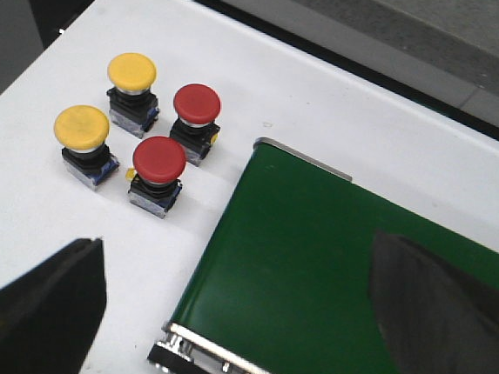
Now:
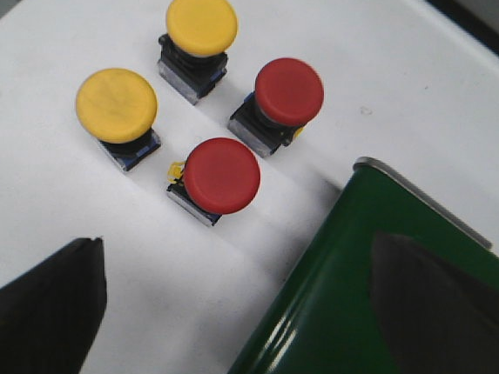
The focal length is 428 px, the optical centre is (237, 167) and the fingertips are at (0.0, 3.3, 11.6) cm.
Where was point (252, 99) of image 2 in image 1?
[178, 119]
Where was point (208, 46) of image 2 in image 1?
[138, 84]
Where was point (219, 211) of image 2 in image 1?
[163, 182]
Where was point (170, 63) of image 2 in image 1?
[117, 108]
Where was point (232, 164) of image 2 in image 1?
[164, 148]
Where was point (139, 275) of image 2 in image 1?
[115, 261]
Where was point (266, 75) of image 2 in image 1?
[179, 95]
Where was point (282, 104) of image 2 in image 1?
[192, 110]
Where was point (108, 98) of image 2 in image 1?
[75, 122]
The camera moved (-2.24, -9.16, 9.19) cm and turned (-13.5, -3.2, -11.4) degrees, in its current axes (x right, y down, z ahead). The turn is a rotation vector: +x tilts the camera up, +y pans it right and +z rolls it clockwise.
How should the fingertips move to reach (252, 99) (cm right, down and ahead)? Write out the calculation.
Same point in image 1: (178, 119)
Lens distortion: small
Corrected for the turn = (178, 119) rotated by (13.5, 3.2, 11.4) degrees = (221, 4)
Shift in y = 4 - 99 = -95 px
Pixels from centre = 4 - 167 = -163 px
Depth = (focal length * move down - pixels from centre * move ahead) / shift = (428 * (-9.16) - (-163) * 9.19) / (-95) = (-3920.48 - (-1497.97)) / (-95) = -2422.51 / (-95) = 25.5 cm
Right of the camera = (x - centre x) * depth / focal length = (252 - 237) * 25.5 / 428 = 0.9 cm
Down from the camera = (y - centre y) * depth / focal length = (99 - 167) * 25.5 / 428 = -4.1 cm
Offset = (right, down, depth) - fingertips = (0.9, -4.1, 25.5) - (0.0, 3.3, 11.6) = (0.9, -7.4, 13.9) cm
Between the fingers? no
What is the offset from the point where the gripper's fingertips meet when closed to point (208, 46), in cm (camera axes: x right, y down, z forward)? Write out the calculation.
Same point in image 1: (138, 84)
Lens distortion: small
Corrected for the turn = (138, 84) rotated by (13.5, 3.2, 11.4) degrees = (186, -43)
Shift in y = -43 - 46 = -89 px
Pixels from centre = -43 - 167 = -210 px
Depth = (focal length * move down - pixels from centre * move ahead) / shift = (428 * (-9.16) - (-210) * 9.19) / (-89) = (-3920.48 - (-1929.9)) / (-89) = -1990.58 / (-89) = 22.4 cm
Right of the camera = (x - centre x) * depth / focal length = (208 - 237) * 22.4 / 428 = -1.5 cm
Down from the camera = (y - centre y) * depth / focal length = (46 - 167) * 22.4 / 428 = -6.3 cm
Offset = (right, down, depth) - fingertips = (-1.5, -6.3, 22.4) - (0.0, 3.3, 11.6) = (-1.5, -9.6, 10.8) cm
Between the fingers? no
